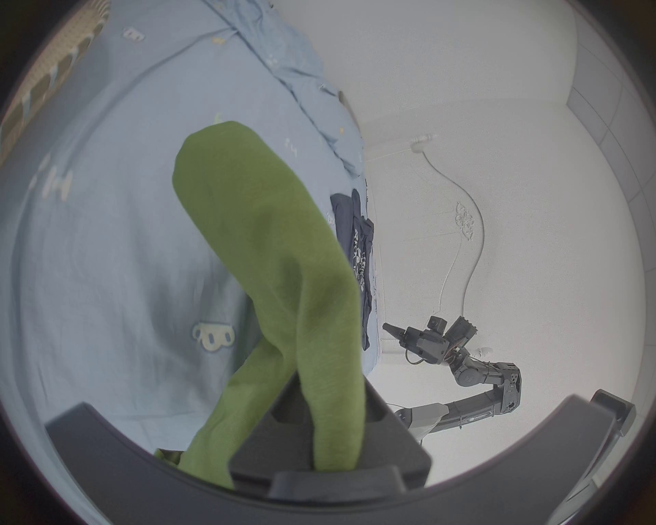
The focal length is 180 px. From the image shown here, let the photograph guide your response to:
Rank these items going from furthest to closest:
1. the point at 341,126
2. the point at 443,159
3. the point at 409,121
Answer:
the point at 409,121, the point at 443,159, the point at 341,126

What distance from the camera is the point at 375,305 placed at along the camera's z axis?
905mm

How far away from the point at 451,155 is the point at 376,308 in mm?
1106

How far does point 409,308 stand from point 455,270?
0.312 meters

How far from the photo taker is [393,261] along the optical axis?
962 mm

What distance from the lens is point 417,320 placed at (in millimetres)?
838

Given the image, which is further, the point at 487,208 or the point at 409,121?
the point at 409,121

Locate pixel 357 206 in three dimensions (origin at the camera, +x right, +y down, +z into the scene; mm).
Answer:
(133, -258, 780)

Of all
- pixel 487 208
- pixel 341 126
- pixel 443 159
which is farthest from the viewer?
pixel 443 159

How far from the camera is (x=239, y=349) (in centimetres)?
20.5

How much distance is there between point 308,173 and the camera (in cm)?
43.9

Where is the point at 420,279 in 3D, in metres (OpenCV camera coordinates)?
(0.491, 0.088, 0.873)

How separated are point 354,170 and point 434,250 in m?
0.589

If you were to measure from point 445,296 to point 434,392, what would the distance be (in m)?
0.507

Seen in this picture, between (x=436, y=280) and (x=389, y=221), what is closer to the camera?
(x=436, y=280)

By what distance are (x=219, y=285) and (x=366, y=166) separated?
1296 mm

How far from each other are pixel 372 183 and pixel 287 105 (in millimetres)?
871

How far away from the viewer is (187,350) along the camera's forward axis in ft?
0.477

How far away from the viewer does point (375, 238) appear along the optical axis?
1.041 m

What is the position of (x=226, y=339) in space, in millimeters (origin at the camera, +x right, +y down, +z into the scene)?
(-126, 95, 191)

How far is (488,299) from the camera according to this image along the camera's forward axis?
0.690 meters

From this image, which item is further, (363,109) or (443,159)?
(363,109)

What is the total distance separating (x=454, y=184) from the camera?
872mm
